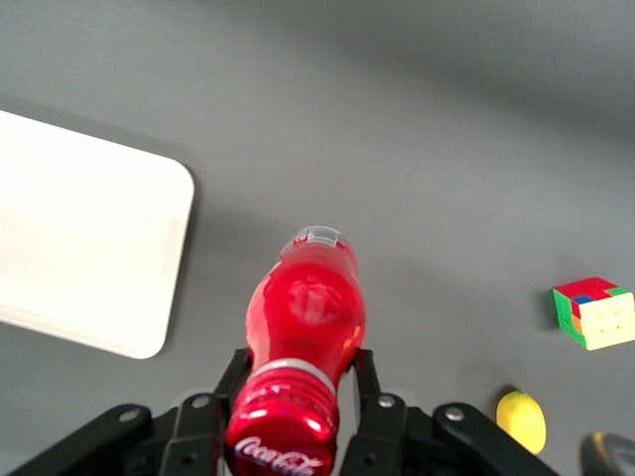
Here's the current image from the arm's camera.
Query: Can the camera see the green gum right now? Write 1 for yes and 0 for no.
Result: 0
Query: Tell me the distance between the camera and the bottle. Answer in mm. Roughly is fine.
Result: roughly 128 mm
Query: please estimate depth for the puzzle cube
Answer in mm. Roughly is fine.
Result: roughly 419 mm
